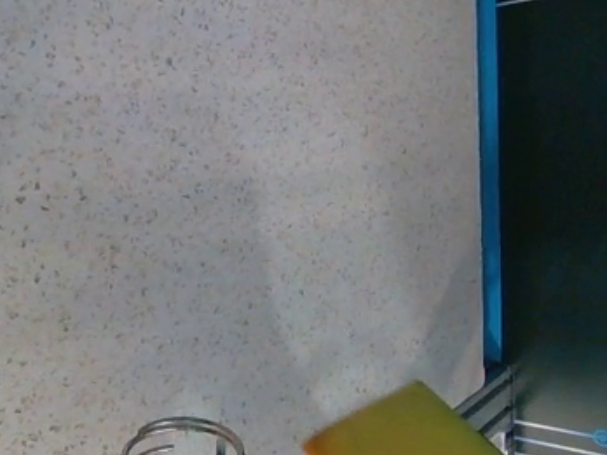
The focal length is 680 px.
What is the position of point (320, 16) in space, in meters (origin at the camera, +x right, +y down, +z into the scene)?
(0.009, -0.135, 0.446)

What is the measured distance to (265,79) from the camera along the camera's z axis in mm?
403

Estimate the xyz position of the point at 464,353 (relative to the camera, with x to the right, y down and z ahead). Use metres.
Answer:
(0.147, 0.116, 0.646)

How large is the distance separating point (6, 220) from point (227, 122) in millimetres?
146

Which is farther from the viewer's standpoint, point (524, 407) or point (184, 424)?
point (524, 407)

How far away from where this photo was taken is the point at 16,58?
0.883 ft

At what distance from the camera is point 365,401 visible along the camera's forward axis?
0.502 metres

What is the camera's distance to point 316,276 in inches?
17.65

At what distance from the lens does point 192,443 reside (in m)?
0.355

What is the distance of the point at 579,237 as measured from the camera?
68.7cm

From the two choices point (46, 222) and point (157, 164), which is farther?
point (157, 164)

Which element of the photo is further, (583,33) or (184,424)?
(583,33)

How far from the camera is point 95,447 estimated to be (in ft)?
0.995

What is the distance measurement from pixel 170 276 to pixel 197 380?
61 millimetres

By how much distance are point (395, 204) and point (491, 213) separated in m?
0.209

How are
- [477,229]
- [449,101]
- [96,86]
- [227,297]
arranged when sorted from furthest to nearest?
1. [477,229]
2. [449,101]
3. [227,297]
4. [96,86]

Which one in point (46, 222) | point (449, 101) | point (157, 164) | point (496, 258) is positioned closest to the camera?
point (46, 222)

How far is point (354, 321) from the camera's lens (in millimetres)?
488

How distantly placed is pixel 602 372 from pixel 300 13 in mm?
474

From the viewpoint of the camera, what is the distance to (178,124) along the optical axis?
1.131 ft

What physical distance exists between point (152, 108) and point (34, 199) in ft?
0.266

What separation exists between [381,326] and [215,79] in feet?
0.787

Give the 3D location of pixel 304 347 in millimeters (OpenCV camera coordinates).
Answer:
(0, 78, 439)
